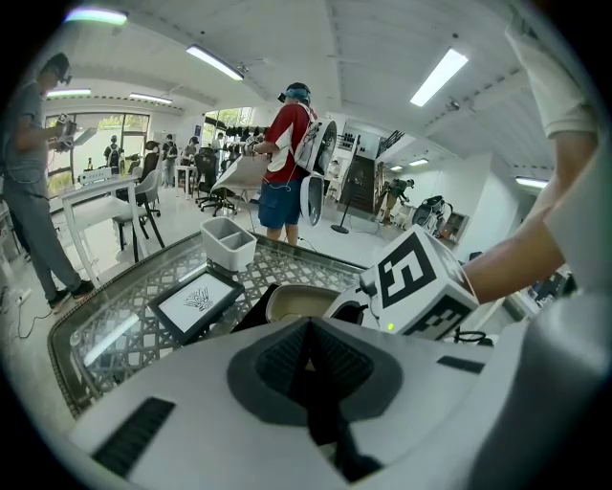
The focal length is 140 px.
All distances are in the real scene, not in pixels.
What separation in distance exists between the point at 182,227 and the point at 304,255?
212.9 centimetres

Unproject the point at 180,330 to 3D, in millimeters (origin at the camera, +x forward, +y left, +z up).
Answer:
(156, 186, -128)

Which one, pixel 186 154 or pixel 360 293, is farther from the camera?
pixel 186 154

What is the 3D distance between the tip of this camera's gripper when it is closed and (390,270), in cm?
7.8

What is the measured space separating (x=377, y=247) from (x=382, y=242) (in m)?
0.490

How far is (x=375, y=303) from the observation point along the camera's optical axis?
0.446 ft

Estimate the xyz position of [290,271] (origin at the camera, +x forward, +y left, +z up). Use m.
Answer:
(0.393, 0.040, -0.072)

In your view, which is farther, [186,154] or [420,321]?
[186,154]

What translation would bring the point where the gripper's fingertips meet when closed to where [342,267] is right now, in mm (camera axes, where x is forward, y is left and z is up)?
(364, -120, -22)

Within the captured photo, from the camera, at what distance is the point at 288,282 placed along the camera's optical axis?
35.3 cm

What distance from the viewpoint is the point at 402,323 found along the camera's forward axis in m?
0.083

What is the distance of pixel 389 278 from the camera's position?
0.385ft

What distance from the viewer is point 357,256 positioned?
2176mm

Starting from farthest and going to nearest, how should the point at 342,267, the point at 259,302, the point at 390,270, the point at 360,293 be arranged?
1. the point at 342,267
2. the point at 259,302
3. the point at 360,293
4. the point at 390,270

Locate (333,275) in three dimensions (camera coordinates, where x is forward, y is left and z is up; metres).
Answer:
(0.433, -0.087, -0.092)

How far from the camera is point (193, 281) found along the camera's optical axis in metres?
0.244

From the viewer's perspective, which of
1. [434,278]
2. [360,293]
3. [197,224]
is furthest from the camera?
[197,224]

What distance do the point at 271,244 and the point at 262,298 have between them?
238 mm

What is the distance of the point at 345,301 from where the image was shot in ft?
0.621

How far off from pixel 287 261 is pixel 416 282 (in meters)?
0.367

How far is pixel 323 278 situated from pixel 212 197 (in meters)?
3.221

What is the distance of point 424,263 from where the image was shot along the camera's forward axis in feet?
0.286

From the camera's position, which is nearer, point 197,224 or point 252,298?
point 252,298

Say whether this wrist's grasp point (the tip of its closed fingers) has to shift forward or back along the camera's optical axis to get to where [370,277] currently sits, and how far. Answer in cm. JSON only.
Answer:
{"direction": "forward", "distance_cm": 3.5}

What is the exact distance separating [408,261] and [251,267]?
0.349 m

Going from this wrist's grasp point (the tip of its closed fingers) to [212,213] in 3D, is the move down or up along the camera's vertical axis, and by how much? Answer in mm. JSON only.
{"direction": "up", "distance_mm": 616}

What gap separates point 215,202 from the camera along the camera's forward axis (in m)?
2.623
